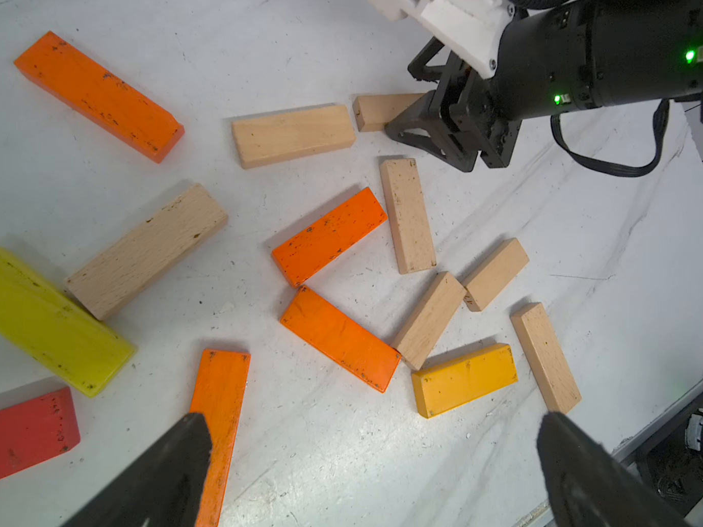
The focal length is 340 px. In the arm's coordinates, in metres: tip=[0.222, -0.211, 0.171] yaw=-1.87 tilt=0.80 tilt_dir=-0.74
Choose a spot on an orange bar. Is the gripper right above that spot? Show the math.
Orange bar: at (326, 239)
Going straight down, the gripper lands at: (271, 365)
Offset right in the image: about 0.032 m
Offset up in the image: about 0.082 m
Image right, in the arm's axes = (cos(yaw), sin(yaw)) = (cos(-1.87), sin(-1.87)) = (-0.295, -0.956)
Image up, in the arm's axes = (-sin(yaw), cos(yaw)) = (0.956, -0.295)
Move = offset right * image right + offset up * image up = 0.032 * (-0.295, -0.956) + 0.082 * (0.956, -0.295) = (0.069, -0.055) m
New position = tip + move = (0.222, -0.211) + (0.069, -0.055) = (0.291, -0.266) m
Distance to move = sqrt(0.069^2 + (-0.055)^2) = 0.088 m
Lined up (within 0.02 m)? 0.088 >= 0.02, so no
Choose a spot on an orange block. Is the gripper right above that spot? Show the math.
Orange block: at (51, 62)
Going straight down, the gripper lands at: (271, 365)
Offset right in the image: about -0.142 m
Offset up in the image: about 0.170 m
Image right, in the arm's axes = (cos(yaw), sin(yaw)) = (cos(-1.87), sin(-1.87)) = (-0.295, -0.956)
Image up, in the arm's axes = (-sin(yaw), cos(yaw)) = (0.956, -0.295)
Move = offset right * image right + offset up * image up = -0.142 * (-0.295, -0.956) + 0.170 * (0.956, -0.295) = (0.204, 0.086) m
New position = tip + move = (0.222, -0.211) + (0.204, 0.086) = (0.426, -0.125) m
Distance to move = sqrt(0.204^2 + 0.086^2) = 0.221 m
Lined up (within 0.02 m)? 0.221 >= 0.02, so no
